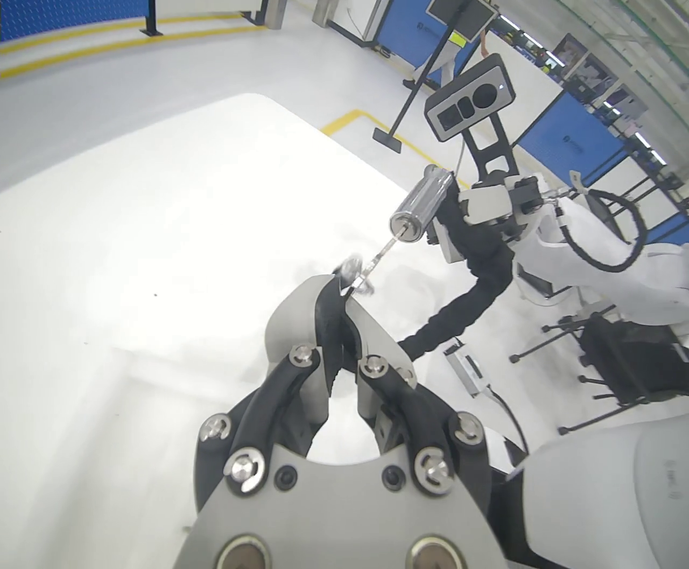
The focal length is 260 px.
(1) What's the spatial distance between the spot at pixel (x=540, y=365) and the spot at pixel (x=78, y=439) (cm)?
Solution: 225.1
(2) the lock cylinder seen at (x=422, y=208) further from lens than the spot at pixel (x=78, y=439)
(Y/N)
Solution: N
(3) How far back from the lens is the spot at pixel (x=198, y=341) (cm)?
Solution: 28.4
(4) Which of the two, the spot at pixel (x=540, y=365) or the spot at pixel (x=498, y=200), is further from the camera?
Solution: spot at pixel (x=540, y=365)
